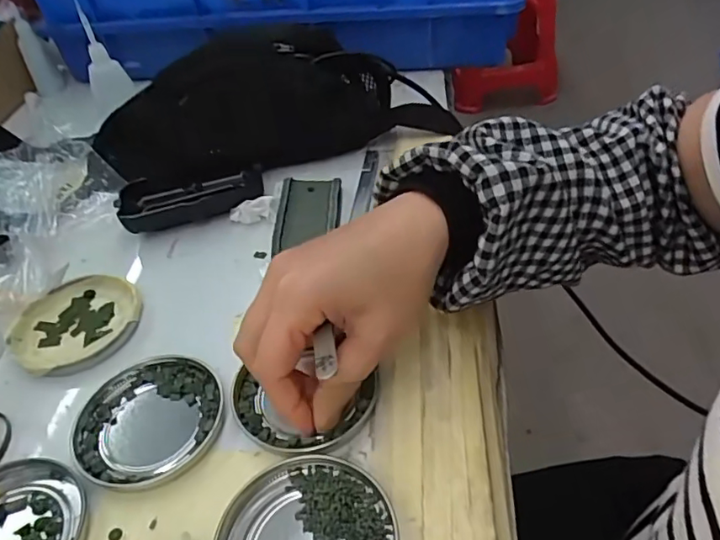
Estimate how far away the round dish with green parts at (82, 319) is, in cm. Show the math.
Edges: (15, 360), (138, 289)
Actual span ≈ 9.3 cm
Apparent span = sqrt((138 - 15)^2 + (360 - 289)^2) = 142 px
Focal length ≈ 550 px
Depth = focal length * actual span / apparent span = 550 * 9.3 / 142 = 36.0 cm
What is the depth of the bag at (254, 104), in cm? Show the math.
Edges: (94, 150), (428, 93)
Actual span ≈ 29.4 cm
Apparent span = sqrt((428 - 94)^2 + (150 - 93)^2) = 339 px
Depth = focal length * actual span / apparent span = 550 * 29.4 / 339 = 47.7 cm
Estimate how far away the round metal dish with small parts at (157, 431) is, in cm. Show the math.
Edges: (75, 422), (222, 422)
Actual span ≈ 8.1 cm
Apparent span = 222 - 75 = 147 px
Depth = focal length * actual span / apparent span = 550 * 8.1 / 147 = 30.3 cm
